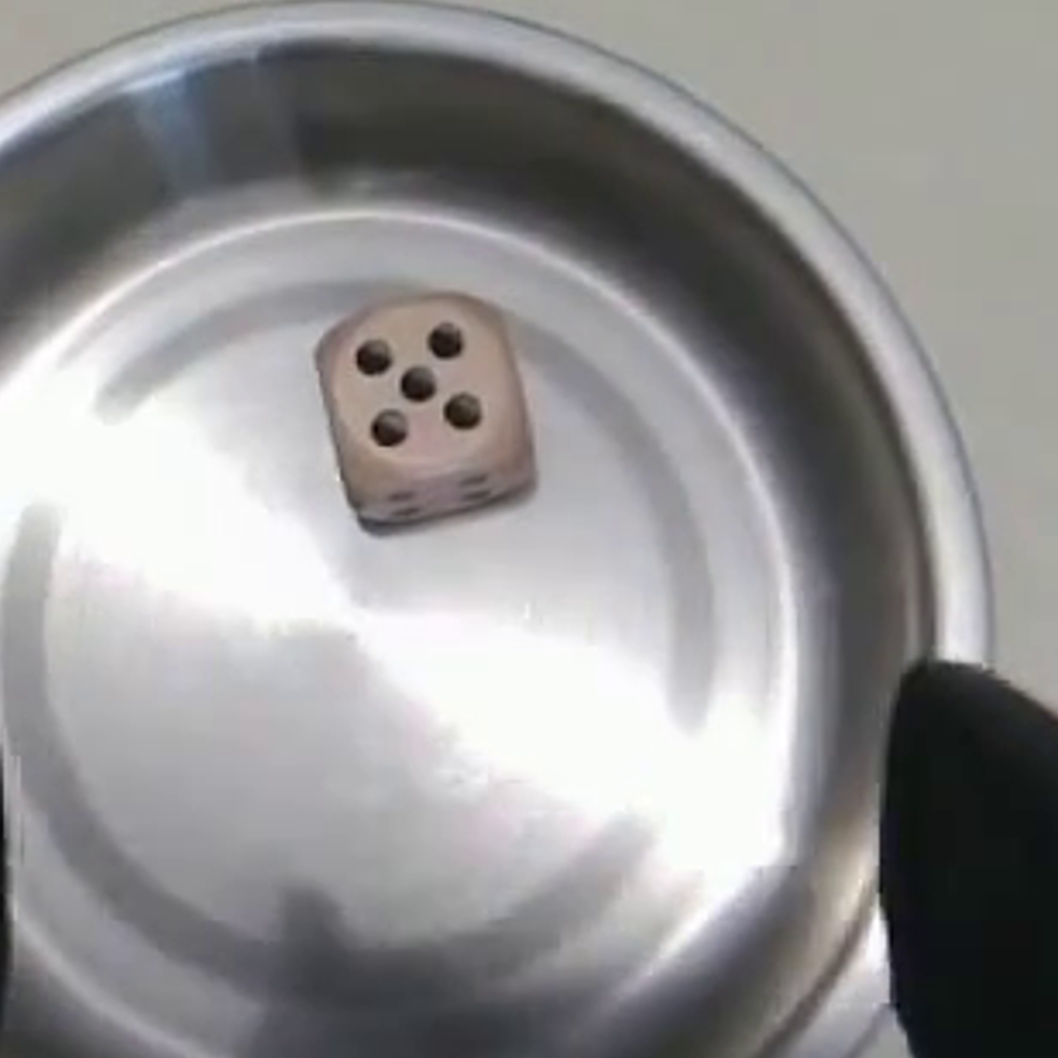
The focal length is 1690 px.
**Question:** the die @ x=420, y=376, width
A: 6 centimetres B: 1 centimetre C: 12 centimetres D: 3 centimetres
**Answer:** D: 3 centimetres

**Question:** How far back from the lens is the die @ x=420, y=376?
A: 26 centimetres B: 12 centimetres C: 54 centimetres
**Answer:** A: 26 centimetres

